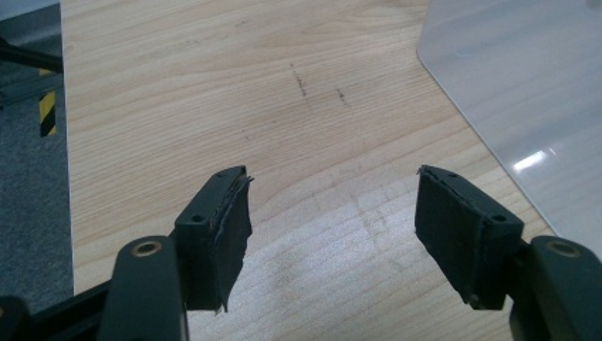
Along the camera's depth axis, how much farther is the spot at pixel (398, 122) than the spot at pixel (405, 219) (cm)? The spot at pixel (398, 122) is farther by 2.6 cm.
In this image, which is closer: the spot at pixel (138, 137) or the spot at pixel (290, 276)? the spot at pixel (290, 276)
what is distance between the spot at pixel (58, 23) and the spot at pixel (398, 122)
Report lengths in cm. Around 150.5 cm.
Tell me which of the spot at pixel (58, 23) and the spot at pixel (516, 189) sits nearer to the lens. Pretty sure it's the spot at pixel (516, 189).
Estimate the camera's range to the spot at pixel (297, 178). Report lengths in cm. Somewhere near 17.1 cm.
